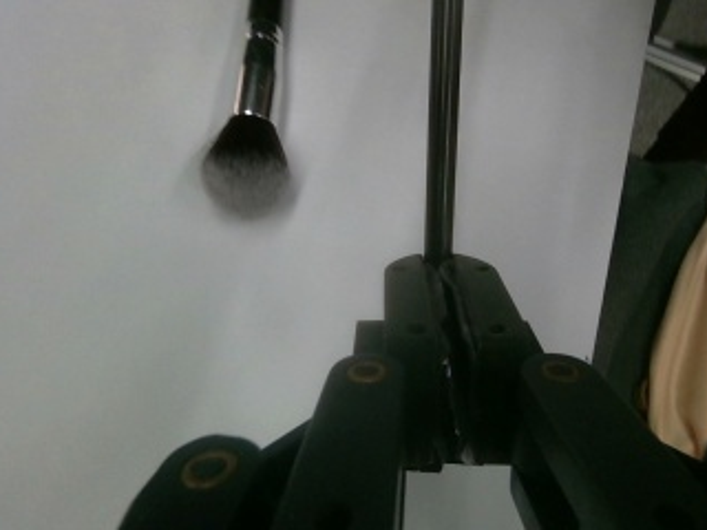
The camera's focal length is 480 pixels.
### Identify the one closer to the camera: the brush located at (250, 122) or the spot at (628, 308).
Should be the brush located at (250, 122).

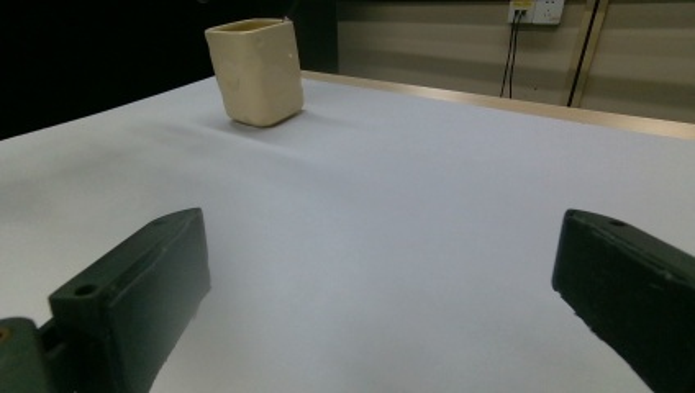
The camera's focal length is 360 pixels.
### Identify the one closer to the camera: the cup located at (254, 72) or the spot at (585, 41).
Should be the cup located at (254, 72).

